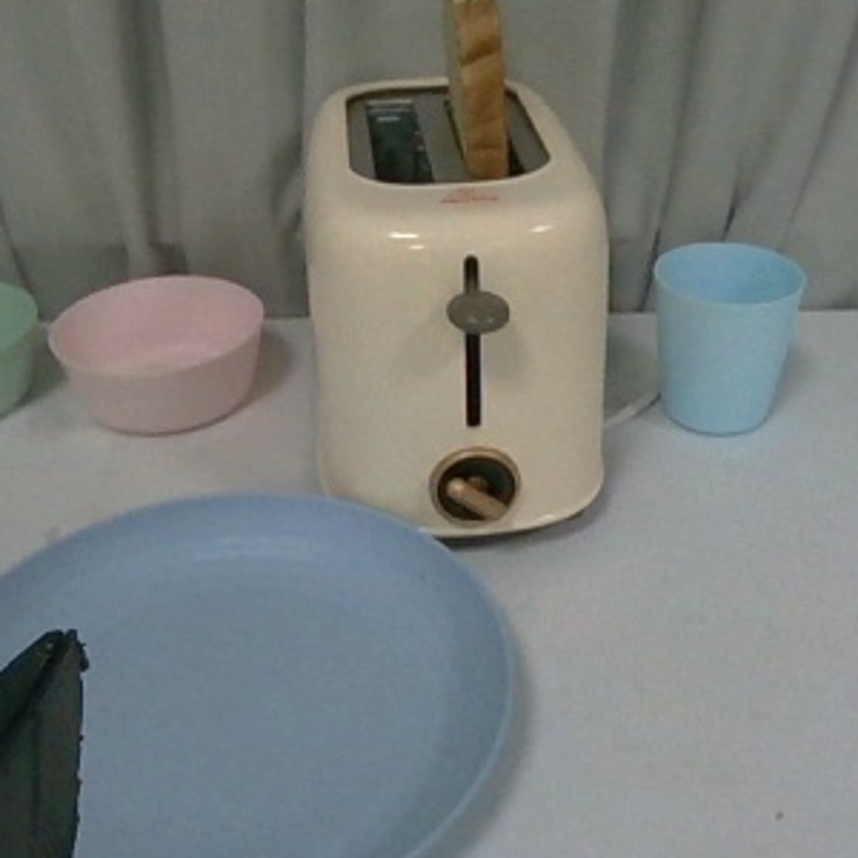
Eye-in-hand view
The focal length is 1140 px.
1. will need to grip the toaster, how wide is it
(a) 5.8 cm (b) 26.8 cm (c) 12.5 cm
(c)
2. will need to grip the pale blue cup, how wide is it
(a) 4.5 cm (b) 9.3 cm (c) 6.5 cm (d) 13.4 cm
(c)
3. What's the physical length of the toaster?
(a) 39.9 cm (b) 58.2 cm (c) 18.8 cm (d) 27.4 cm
(c)
